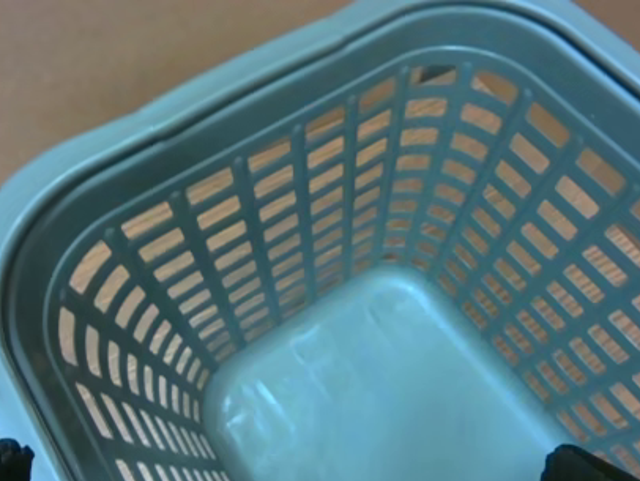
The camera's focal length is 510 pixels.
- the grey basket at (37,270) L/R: Left
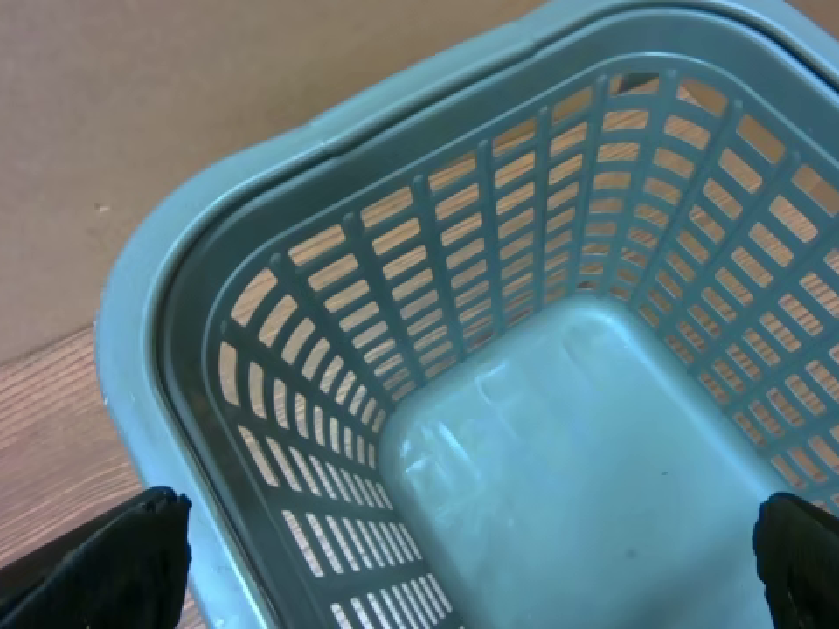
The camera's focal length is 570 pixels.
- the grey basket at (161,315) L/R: Left
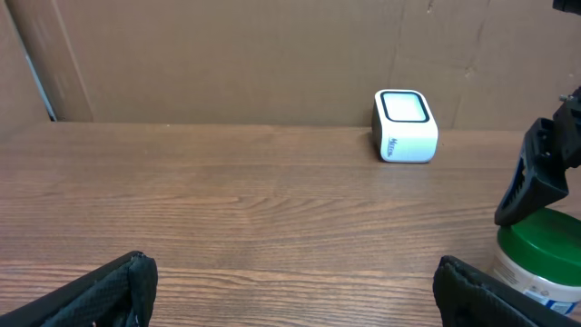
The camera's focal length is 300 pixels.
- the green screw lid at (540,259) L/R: Right
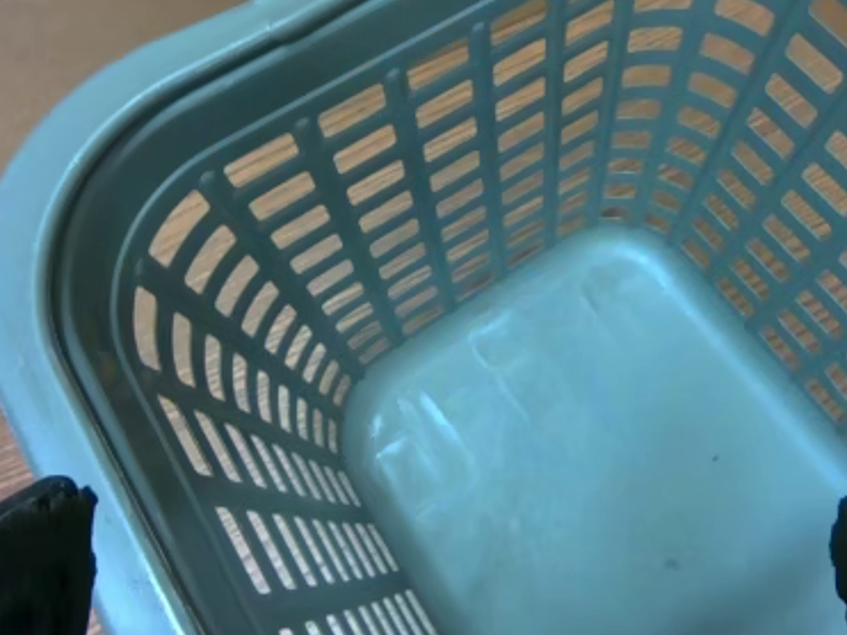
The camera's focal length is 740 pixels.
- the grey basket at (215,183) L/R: Left
